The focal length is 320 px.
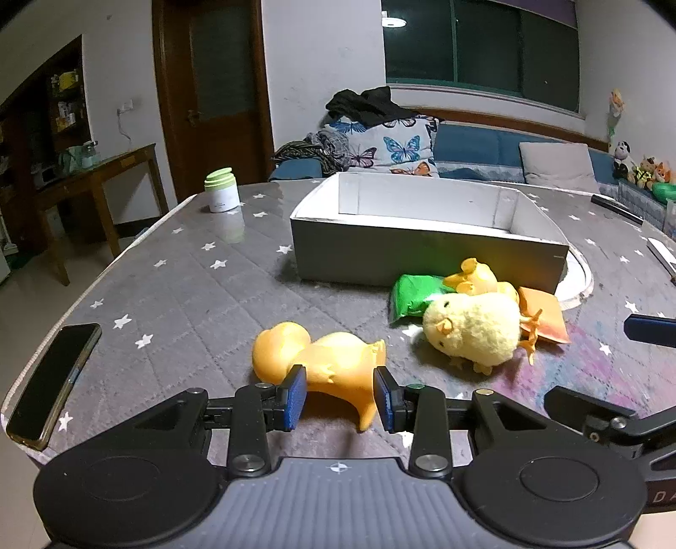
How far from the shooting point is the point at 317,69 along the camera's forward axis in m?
1.621

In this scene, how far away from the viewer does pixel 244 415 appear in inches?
3.16

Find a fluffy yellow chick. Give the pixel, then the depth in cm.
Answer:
[472,329], 20.6 cm

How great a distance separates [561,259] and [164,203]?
262.5 centimetres

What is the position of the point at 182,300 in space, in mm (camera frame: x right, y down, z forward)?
(-178, 8, 326)

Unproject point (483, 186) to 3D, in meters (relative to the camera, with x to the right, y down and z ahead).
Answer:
(0.206, -0.155, 0.403)

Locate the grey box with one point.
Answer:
[422,249]

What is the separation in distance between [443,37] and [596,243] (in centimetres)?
215.7

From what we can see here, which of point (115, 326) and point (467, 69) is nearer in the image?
point (115, 326)

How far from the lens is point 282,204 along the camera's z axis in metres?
0.560

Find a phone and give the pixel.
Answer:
[55,375]

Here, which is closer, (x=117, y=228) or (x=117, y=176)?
(x=117, y=176)

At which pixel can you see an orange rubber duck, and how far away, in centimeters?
(325, 358), 18.8 centimeters

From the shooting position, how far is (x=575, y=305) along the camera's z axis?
0.278 m

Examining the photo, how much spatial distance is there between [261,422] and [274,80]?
2188 millimetres

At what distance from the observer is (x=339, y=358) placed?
0.187 m

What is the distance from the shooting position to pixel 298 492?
0.052 metres

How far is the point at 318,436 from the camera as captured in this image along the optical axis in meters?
0.191

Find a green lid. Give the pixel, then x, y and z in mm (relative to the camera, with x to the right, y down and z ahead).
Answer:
(221,179), at (-220, -212, 530)

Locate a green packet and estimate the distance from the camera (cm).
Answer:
(411,295), 26.9 cm

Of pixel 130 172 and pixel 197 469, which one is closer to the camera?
pixel 197 469

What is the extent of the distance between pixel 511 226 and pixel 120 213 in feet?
9.596

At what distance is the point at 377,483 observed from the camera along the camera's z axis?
0.179ft
